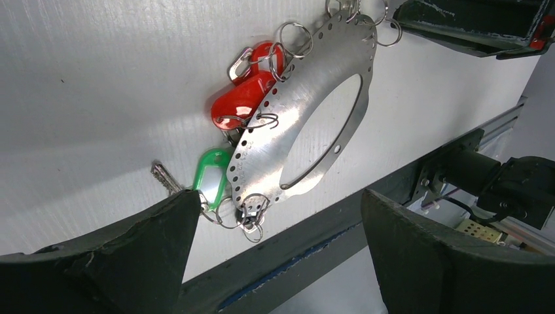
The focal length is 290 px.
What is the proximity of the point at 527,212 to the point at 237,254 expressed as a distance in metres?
0.377

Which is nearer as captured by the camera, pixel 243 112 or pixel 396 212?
pixel 396 212

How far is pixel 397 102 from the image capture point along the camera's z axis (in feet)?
0.981

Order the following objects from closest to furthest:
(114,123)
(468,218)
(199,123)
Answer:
(114,123) → (199,123) → (468,218)

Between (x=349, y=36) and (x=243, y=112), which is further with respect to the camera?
(x=349, y=36)

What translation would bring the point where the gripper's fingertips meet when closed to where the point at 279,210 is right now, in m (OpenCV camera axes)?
(0.001, 0.028, 0.111)

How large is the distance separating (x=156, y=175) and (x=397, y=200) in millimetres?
359

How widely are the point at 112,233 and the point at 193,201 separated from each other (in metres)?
0.053

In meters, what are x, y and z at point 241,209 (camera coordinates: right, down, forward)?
(-0.030, 0.038, 0.222)

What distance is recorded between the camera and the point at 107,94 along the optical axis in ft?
0.452

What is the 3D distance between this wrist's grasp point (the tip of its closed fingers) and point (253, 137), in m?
0.057

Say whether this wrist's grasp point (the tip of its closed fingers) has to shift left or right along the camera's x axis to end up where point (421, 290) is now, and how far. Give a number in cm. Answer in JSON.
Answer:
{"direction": "right", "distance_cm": 4.3}

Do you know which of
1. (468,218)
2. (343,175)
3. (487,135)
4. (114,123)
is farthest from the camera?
(468,218)

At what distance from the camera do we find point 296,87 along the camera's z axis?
0.197 meters

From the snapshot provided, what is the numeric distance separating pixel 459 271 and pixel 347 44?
0.612ft

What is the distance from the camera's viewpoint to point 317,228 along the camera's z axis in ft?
1.041

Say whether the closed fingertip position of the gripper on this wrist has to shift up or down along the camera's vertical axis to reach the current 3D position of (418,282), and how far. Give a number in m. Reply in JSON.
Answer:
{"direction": "down", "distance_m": 0.019}

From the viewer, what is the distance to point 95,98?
135mm

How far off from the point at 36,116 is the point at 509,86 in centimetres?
63.0

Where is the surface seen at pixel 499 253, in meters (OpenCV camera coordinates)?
(0.051, 0.022, 0.065)

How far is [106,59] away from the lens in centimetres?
13.1

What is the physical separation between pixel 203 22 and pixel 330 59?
98 millimetres

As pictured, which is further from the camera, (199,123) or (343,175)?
(343,175)

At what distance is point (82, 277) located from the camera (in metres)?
0.063

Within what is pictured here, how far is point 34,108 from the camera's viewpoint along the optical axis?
12.4 cm

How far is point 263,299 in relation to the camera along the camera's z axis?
314 mm

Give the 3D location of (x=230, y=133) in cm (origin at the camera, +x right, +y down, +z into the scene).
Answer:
(-3.4, -1.7, 18.8)
